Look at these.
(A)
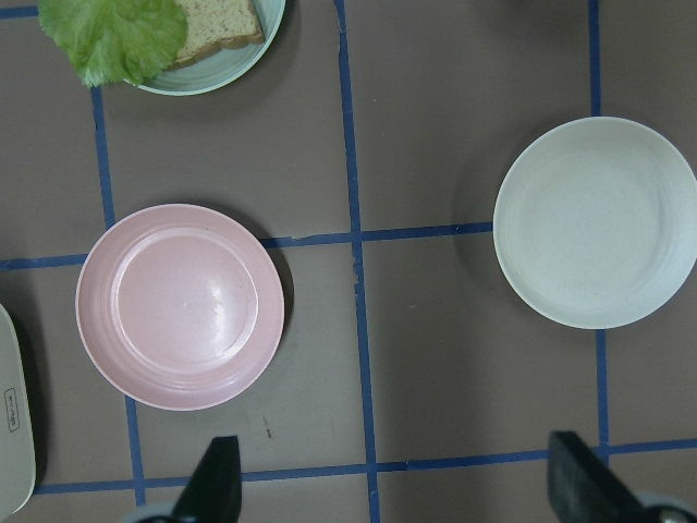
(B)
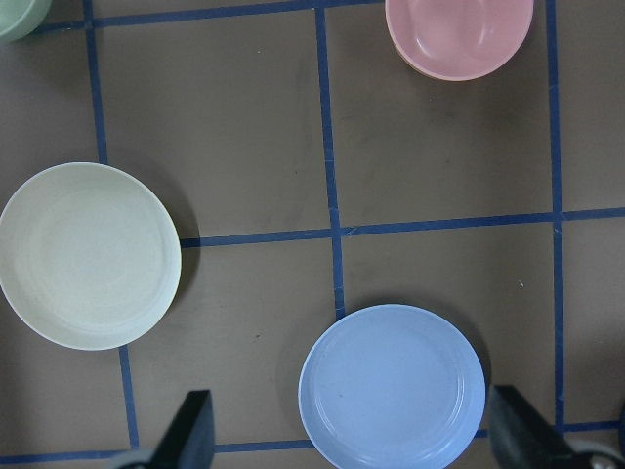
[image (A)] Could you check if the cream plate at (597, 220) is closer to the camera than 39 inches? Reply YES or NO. YES
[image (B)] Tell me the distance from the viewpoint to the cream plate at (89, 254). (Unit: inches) About 19.6 inches
